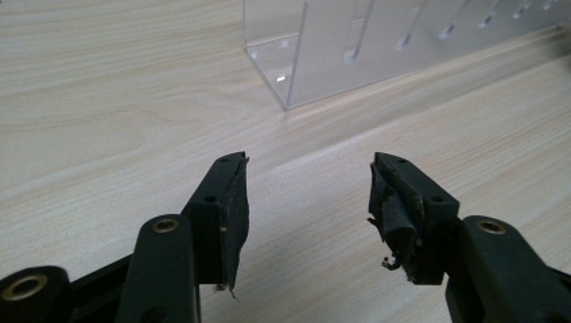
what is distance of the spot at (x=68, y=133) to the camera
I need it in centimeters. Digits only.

15.8

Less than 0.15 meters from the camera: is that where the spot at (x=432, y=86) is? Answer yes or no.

No.

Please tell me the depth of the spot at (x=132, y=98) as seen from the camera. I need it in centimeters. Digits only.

17.6

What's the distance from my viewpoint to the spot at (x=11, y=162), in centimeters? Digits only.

14.6

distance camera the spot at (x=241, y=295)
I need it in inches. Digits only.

5.0

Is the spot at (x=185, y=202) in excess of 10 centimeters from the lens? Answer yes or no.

Yes.

